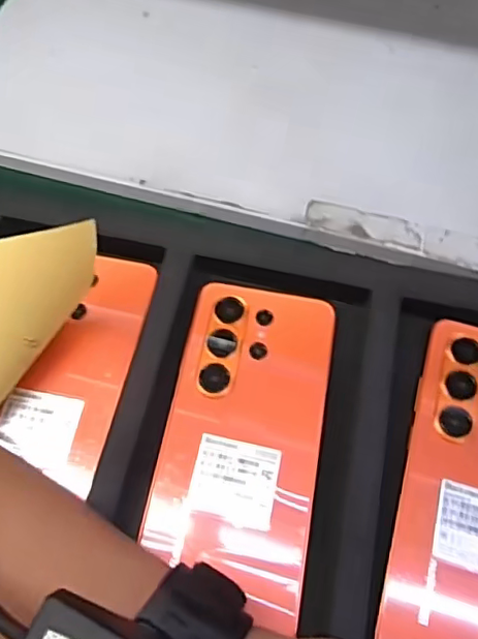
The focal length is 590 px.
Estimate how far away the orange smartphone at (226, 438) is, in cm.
29.7
